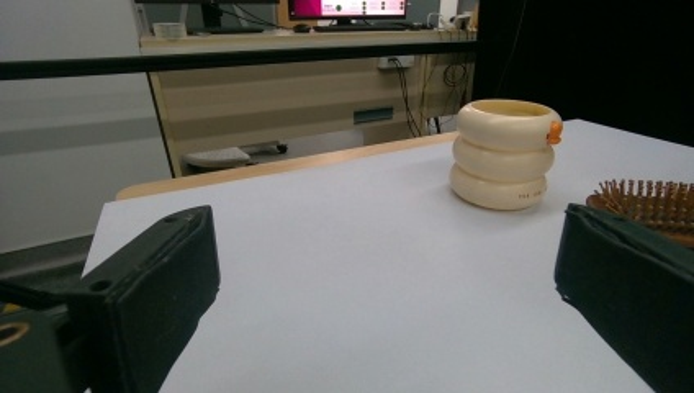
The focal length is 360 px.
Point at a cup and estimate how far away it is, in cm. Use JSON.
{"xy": [503, 154], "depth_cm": 34.5}
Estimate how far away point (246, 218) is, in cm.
36.6
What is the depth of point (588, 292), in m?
0.080
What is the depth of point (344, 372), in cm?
20.5
